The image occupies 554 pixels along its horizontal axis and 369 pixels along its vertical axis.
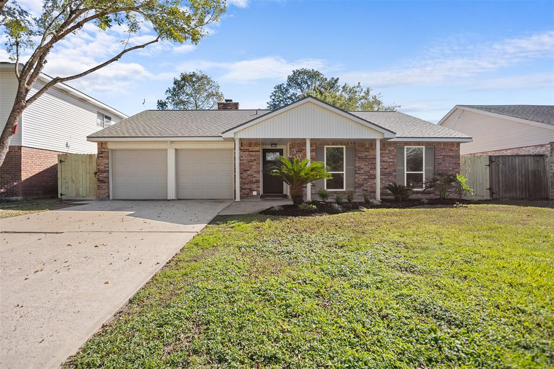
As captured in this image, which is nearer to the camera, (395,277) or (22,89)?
(395,277)

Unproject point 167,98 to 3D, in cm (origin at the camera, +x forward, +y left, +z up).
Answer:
(3631, 1375, 1077)

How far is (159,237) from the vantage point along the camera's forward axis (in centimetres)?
596

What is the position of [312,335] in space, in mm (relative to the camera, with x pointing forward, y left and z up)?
(2414, -296, -1258)

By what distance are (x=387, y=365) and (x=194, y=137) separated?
11684 millimetres

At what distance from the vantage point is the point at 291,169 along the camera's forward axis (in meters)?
8.91

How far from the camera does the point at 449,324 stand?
8.39 ft

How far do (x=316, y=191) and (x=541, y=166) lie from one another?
10013mm

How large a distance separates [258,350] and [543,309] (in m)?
2.72

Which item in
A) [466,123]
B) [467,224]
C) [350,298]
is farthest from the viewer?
[466,123]

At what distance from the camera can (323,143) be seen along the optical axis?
12.3m

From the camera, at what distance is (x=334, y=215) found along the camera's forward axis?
834 centimetres

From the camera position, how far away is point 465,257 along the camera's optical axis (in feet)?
13.9

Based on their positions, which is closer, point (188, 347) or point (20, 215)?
point (188, 347)

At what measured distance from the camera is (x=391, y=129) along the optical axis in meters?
13.0

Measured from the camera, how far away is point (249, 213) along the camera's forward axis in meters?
8.79

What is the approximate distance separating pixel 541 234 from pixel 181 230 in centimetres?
739

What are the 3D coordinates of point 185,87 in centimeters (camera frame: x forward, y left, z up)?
(3553, 1127, 1186)

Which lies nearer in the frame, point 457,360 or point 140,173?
point 457,360

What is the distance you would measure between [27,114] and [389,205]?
604 inches

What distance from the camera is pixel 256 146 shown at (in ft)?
41.2

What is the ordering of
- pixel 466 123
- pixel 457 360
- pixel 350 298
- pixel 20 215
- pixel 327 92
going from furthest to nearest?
pixel 327 92 > pixel 466 123 > pixel 20 215 > pixel 350 298 > pixel 457 360

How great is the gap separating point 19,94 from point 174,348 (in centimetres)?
1069
